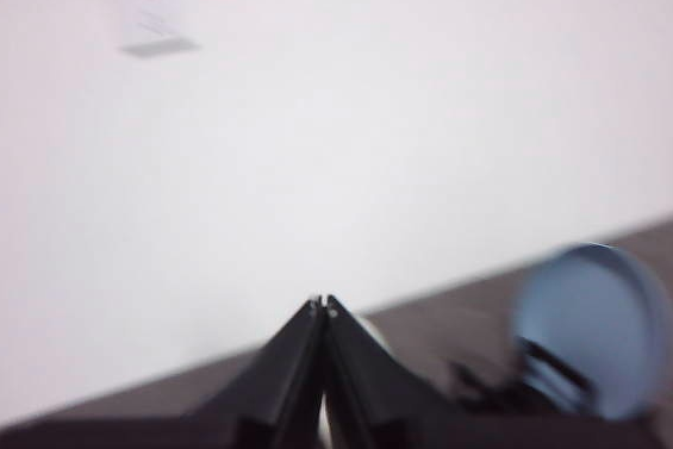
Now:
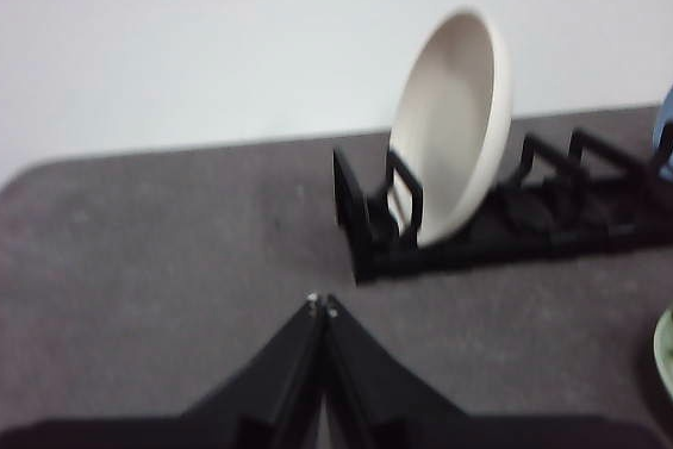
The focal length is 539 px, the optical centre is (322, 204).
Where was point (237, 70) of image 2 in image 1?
[143, 314]
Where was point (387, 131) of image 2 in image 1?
hidden
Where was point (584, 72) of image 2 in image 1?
[443, 248]
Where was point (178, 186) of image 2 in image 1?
out of view
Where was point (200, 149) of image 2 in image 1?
[117, 392]
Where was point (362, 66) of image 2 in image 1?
[258, 284]
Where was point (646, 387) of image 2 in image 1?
out of view
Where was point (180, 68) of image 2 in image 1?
[88, 324]
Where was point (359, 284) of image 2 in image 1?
out of view
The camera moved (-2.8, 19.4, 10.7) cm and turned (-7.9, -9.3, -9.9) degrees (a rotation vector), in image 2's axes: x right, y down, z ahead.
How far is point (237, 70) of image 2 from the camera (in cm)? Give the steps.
In image 1: (143, 314)
Lens distortion: small
Without the rotation = (143, 314) rotated by (7.9, 9.3, 9.9) degrees = (229, 212)
Parallax in y = 212 - 70 = 142 px
Pixels from centre = 212 - 204 = 8 px
Depth = (focal length · move down - pixels from centre · move ahead) / parallax = (539 · 19.4 - 8 · 10.7) / 142 = (10456.6 - 85.6) / 142 = 10371 / 142 = 73.0 cm
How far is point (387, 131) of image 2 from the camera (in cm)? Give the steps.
In image 1: hidden, so can't triangulate
Depth ≈ 77.8 cm
